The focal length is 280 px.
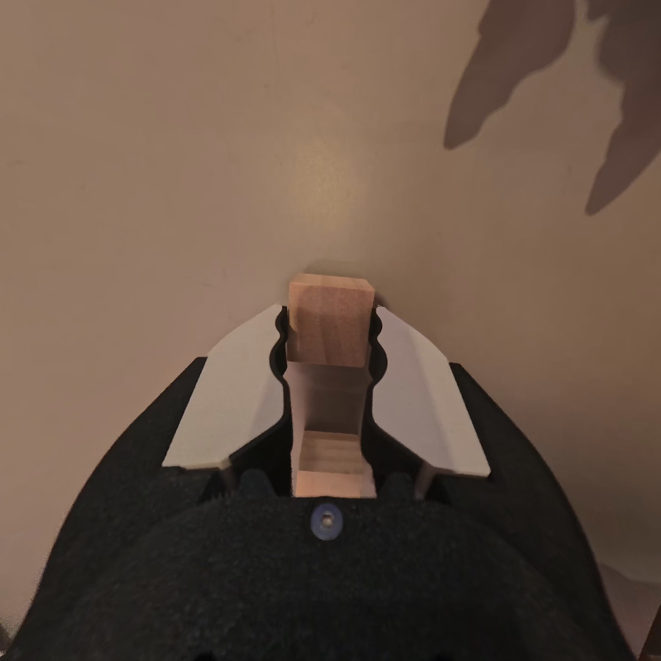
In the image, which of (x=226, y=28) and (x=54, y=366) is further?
(x=54, y=366)

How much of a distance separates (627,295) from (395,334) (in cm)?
17.3

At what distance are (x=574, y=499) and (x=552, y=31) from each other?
29.6cm

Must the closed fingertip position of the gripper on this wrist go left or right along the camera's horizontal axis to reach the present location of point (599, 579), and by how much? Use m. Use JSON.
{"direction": "right", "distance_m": 0.046}

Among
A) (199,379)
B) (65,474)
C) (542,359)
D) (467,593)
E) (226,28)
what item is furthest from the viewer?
(65,474)

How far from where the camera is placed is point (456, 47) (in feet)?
0.455

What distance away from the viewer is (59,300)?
0.566 feet

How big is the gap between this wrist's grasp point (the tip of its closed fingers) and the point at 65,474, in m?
0.238

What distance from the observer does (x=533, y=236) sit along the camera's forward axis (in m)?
0.162

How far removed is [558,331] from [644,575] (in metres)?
0.240

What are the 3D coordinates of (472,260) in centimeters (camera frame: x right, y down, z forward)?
(8.5, -4.2, 16.6)

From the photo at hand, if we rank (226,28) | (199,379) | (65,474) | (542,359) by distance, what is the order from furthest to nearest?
1. (65,474)
2. (542,359)
3. (226,28)
4. (199,379)

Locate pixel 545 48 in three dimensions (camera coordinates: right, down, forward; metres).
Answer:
(0.107, -0.141, 0.138)

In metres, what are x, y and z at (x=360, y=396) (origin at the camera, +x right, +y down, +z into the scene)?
(0.020, 0.045, 0.190)

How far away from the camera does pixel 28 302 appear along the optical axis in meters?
0.173

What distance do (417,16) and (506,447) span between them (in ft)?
0.637

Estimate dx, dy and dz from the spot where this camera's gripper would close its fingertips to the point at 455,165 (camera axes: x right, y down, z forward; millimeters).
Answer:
(70, -81, 9)

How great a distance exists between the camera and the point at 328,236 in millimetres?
163

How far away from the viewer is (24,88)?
14.3 centimetres

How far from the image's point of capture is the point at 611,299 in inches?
6.74

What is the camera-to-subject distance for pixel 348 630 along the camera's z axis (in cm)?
3.8

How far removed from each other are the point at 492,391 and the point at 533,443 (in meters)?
0.054

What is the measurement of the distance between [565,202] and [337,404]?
7.13 inches

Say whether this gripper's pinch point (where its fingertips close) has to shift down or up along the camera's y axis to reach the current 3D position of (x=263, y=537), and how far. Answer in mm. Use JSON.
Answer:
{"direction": "down", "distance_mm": 45}

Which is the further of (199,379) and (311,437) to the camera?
(311,437)

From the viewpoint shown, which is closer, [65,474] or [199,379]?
[199,379]

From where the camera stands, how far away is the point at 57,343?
0.180 meters
